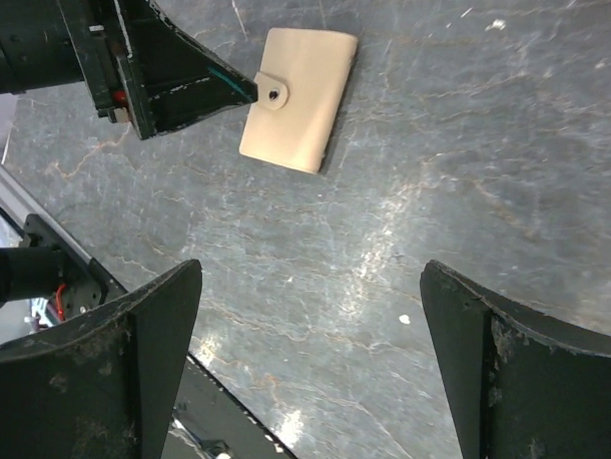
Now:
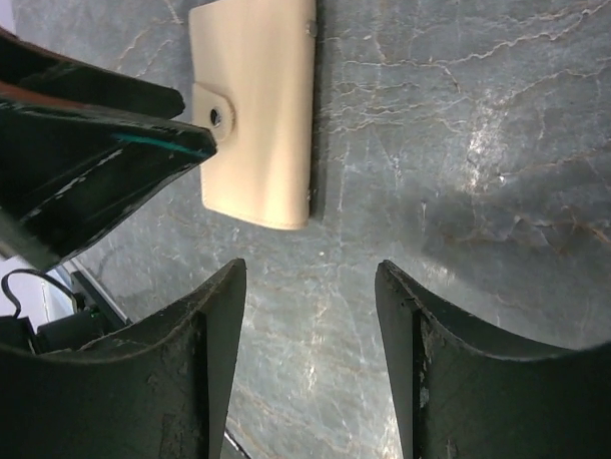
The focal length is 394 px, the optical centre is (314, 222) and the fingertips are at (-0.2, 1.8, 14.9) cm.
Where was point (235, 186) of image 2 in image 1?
[274, 141]
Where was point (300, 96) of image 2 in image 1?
[336, 95]
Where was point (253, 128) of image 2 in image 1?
[299, 107]
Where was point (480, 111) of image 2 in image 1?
[433, 122]
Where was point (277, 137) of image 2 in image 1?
[316, 115]
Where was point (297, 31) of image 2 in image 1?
[345, 59]
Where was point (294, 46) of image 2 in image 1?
[341, 67]
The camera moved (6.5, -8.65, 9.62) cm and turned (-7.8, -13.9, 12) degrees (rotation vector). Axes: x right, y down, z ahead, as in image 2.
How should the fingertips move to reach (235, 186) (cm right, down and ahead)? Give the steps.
In image 1: (274, 141)
Lens distortion: small
Corrected for the turn = (274, 141) rotated by (7.8, 13.9, -12) degrees = (347, 84)
Disparity in x = 347 - 235 = 112 px
Pixels from centre = 347 - 314 = 33 px
Depth = (focal length * move right - pixels from centre * move ahead) / disparity = (394 * 6.5 - 33 * 9.62) / 112 = (2561 - 317.46) / 112 = 2243.54 / 112 = 20.0 cm
Right of the camera = (x - centre x) * depth / focal length = (235 - 314) * 20.0 / 394 = -4.0 cm
Down from the camera = (y - centre y) * depth / focal length = (186 - 222) * 20.0 / 394 = -1.8 cm
From the fingertips = (right, down, depth) - fingertips = (-4.0, -1.8, 20.0) - (-0.2, 1.8, 14.9) = (-3.8, -3.6, 5.1) cm
Is that point where the fingertips would close? no
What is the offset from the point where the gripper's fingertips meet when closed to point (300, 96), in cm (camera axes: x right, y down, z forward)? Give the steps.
In image 1: (336, 95)
Lens distortion: small
Corrected for the turn = (336, 95) rotated by (7.8, 13.9, -12) degrees = (403, 14)
Disparity in x = 403 - 300 = 103 px
Pixels from centre = 403 - 314 = 89 px
Depth = (focal length * move right - pixels from centre * move ahead) / disparity = (394 * 6.5 - 89 * 9.62) / 103 = (2561 - 856.18) / 103 = 1704.82 / 103 = 16.6 cm
Right of the camera = (x - centre x) * depth / focal length = (300 - 314) * 16.6 / 394 = -0.6 cm
Down from the camera = (y - centre y) * depth / focal length = (96 - 222) * 16.6 / 394 = -5.3 cm
From the fingertips = (right, down, depth) - fingertips = (-0.6, -5.3, 16.6) - (-0.2, 1.8, 14.9) = (-0.4, -7.1, 1.7) cm
Is that point where the fingertips would close? no
